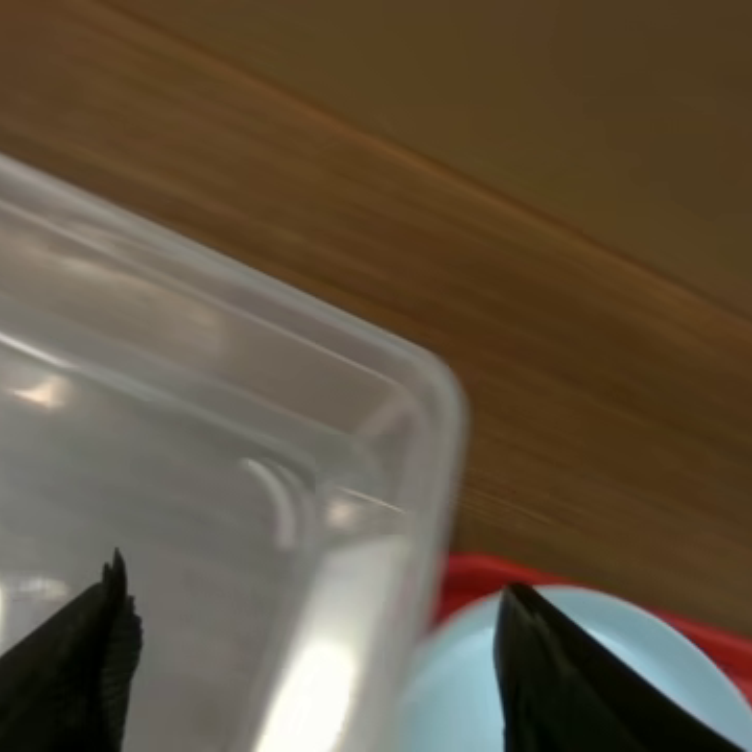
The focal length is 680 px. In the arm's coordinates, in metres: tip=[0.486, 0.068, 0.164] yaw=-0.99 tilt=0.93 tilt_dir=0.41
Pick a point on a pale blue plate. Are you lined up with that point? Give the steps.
Pale blue plate: pixel (452, 700)
Going straight down, the gripper lands at: (200, 671)
Offset right in the image ≈ 0.096 m
Offset up in the image ≈ -0.008 m
Image right, in the arm's axes = (cos(yaw), sin(yaw)) = (cos(-0.99), sin(-0.99)) = (0.549, -0.836)
Image up, in the arm's axes = (-sin(yaw), cos(yaw)) = (0.836, 0.549)
Move = offset right · image right + offset up · image up = 0.096 · (0.549, -0.836) + (-0.008) · (0.836, 0.549) = (0.046, -0.085) m
Goal = tip + move = (0.486, 0.068) + (0.046, -0.085) = (0.532, -0.017) m
Length of the move = √(0.046² + (-0.085)²) = 0.097 m
Lined up (within 0.02 m)? 0.097 ≥ 0.02, so no
